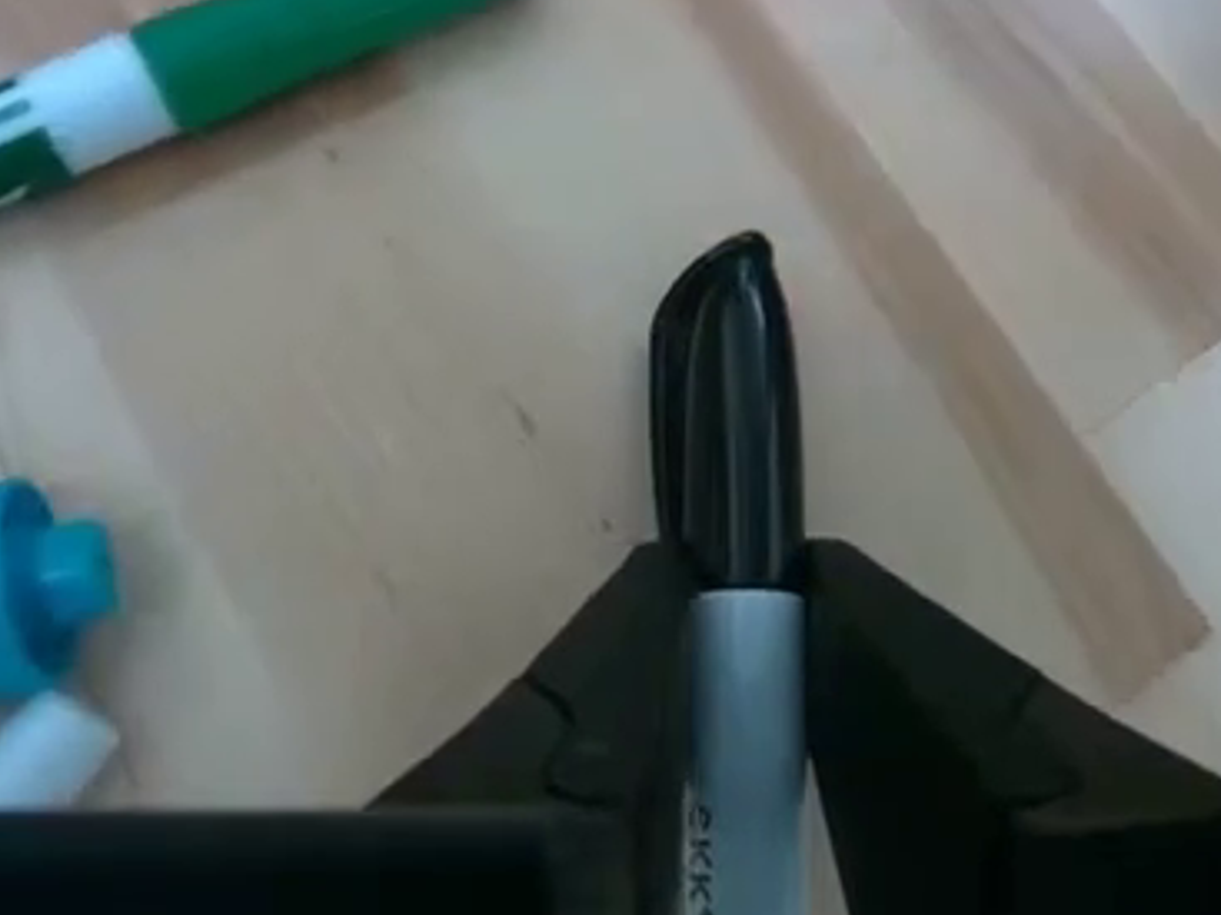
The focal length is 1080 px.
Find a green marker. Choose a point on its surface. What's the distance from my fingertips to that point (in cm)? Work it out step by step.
Where the fingertips would meet: pixel (752, 598), depth ≈ 11.0 cm
Green marker: pixel (174, 78), depth ≈ 11.0 cm
Forward = object depth - fingertip depth = 11.0 - 11.0 = 0.0 cm
Right of the fingertips ≈ -5.9 cm
Down from the fingertips ≈ -5.3 cm
Distance = √(forward² + right² + down²) = √(0.0² + (-5.9)² + (-5.3)²) = 7.9 cm
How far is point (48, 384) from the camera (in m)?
0.107
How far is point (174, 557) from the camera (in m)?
0.104
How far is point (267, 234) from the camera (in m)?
0.116
